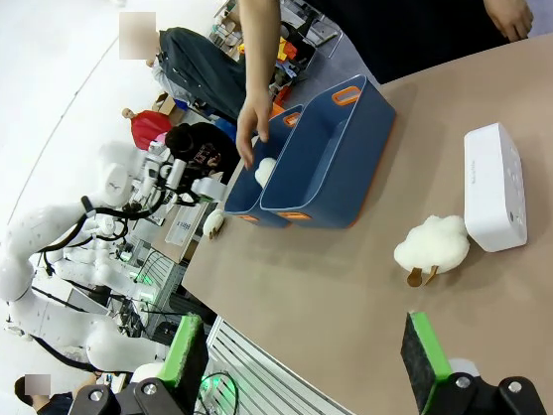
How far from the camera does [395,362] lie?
0.378m

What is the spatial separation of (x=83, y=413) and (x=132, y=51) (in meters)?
4.925

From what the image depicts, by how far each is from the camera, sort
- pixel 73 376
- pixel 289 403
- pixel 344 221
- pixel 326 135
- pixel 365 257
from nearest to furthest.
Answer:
pixel 365 257 < pixel 344 221 < pixel 289 403 < pixel 326 135 < pixel 73 376

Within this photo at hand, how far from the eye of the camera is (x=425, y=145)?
0.523 m

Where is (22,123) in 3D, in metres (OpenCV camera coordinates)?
(-3.194, -1.087, 3.641)

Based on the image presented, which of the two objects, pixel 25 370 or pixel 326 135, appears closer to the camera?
pixel 326 135

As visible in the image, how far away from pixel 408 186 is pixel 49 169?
453.9 centimetres

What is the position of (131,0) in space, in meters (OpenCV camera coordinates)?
(-1.997, -2.839, 4.079)

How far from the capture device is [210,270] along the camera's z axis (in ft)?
3.357

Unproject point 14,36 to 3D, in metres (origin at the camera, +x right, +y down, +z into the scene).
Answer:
(-3.486, -2.306, 3.460)

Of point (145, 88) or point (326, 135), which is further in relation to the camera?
point (145, 88)

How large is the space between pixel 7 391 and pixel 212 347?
3916 millimetres

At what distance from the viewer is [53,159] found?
3879 millimetres

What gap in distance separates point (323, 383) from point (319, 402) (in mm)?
196

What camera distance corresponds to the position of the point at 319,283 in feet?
1.903

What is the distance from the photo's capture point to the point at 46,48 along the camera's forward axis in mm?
3694

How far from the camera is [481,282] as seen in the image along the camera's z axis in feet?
1.111

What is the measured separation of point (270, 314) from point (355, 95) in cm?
45.1

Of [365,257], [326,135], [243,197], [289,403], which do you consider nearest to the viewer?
[365,257]

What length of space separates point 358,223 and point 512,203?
292mm

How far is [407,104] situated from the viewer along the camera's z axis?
614 mm

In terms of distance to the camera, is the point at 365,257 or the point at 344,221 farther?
the point at 344,221

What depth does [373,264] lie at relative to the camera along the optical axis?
19.47 inches
